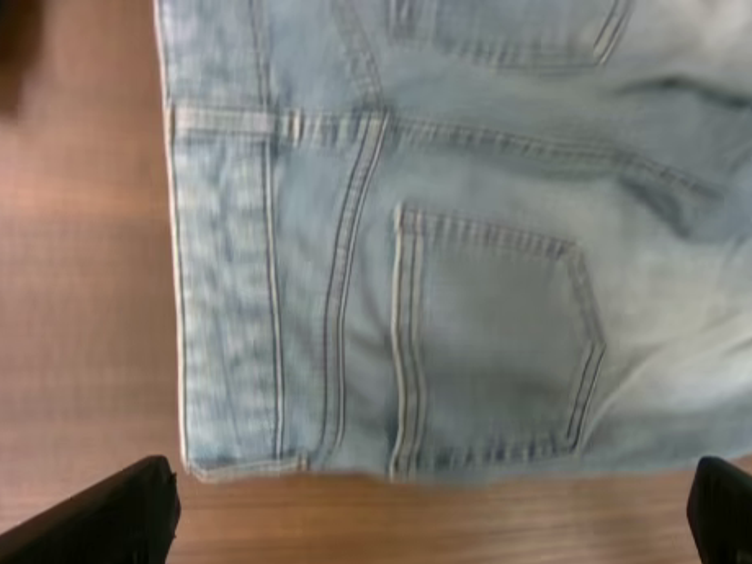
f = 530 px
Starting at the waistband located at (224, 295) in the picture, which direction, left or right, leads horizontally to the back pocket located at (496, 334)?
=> Right.
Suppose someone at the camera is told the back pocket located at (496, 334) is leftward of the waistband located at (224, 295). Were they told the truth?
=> No.
